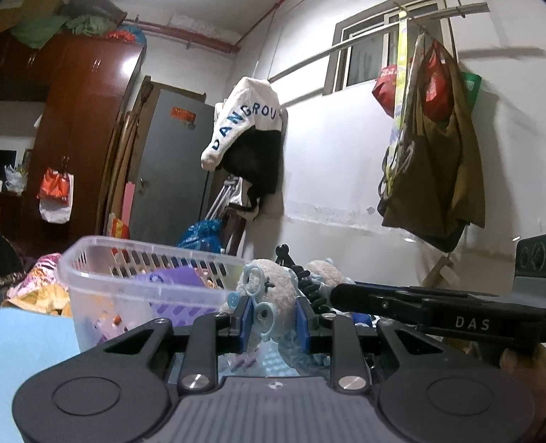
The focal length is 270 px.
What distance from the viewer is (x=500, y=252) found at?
0.519m

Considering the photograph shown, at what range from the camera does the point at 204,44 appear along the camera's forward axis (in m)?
2.639

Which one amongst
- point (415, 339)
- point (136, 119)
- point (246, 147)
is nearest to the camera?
point (415, 339)

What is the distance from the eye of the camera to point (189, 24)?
2.469 m

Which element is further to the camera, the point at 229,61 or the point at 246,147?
the point at 229,61

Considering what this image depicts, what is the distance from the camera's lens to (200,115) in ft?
8.689

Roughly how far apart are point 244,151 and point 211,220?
2.269ft

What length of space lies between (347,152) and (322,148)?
0.574ft

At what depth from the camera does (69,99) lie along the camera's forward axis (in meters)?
1.664

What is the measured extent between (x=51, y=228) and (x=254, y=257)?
1.856 metres

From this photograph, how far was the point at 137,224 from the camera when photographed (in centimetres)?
244.3

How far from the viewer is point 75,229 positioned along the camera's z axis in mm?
1863

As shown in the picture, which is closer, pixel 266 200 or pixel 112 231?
pixel 266 200

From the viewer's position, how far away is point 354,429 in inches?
1.54

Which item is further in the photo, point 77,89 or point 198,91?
point 198,91

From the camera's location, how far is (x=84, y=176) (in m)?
1.867

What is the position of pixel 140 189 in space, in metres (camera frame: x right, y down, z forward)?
(-1.327, -0.340, 2.430)

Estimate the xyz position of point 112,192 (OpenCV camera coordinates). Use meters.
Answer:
(-1.571, -0.316, 2.255)

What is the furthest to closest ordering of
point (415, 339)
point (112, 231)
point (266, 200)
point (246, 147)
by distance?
point (112, 231) → point (266, 200) → point (246, 147) → point (415, 339)

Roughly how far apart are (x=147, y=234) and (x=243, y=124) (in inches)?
70.00

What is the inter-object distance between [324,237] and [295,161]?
49.7cm

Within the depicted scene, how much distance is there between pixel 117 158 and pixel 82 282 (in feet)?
8.505

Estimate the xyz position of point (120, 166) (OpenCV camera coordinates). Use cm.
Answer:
(-151.8, -57.7, 230.7)
